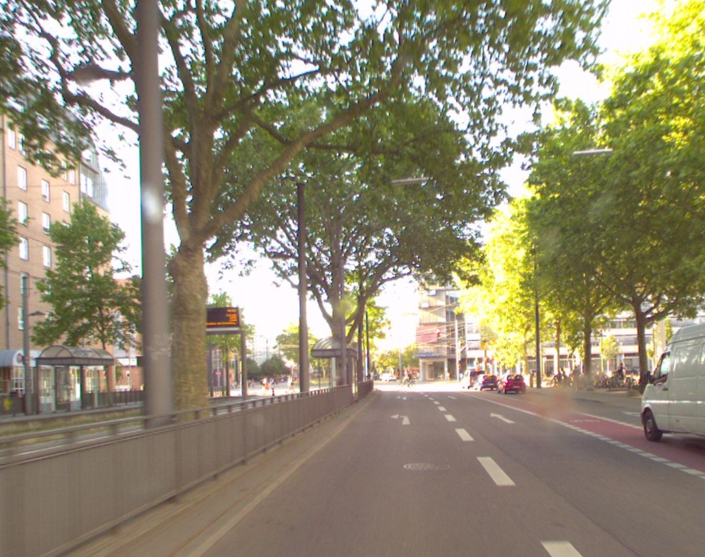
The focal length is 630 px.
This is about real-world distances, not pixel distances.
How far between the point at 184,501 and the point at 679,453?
9.23m

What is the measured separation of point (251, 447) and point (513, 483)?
4101 mm

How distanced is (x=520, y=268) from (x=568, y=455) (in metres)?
43.9

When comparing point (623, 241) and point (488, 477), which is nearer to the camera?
point (488, 477)

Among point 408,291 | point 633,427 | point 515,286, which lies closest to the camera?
point 633,427

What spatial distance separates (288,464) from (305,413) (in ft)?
17.0

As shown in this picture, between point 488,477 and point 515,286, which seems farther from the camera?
point 515,286

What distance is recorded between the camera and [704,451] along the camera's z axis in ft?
37.5

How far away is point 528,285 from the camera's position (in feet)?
154

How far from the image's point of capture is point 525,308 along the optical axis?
2311 inches

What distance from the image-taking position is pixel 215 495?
7.40 m

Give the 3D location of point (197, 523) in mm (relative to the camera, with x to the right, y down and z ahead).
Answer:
(-1516, 2390, 6086)

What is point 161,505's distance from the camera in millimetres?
6485

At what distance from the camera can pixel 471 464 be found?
1017 cm

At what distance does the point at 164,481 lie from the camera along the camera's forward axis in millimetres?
6276

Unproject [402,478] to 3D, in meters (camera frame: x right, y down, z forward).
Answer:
(0.75, 2.90, 8.94)

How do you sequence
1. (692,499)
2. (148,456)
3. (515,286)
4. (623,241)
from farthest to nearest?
(515,286) > (623,241) > (692,499) > (148,456)

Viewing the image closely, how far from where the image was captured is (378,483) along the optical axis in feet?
28.4

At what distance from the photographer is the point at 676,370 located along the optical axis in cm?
1210

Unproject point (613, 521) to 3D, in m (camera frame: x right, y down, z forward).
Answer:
(2.68, 2.45, 6.03)

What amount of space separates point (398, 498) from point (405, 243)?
2876 cm

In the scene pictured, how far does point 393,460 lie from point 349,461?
2.54 feet

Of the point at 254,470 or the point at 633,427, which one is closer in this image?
the point at 254,470
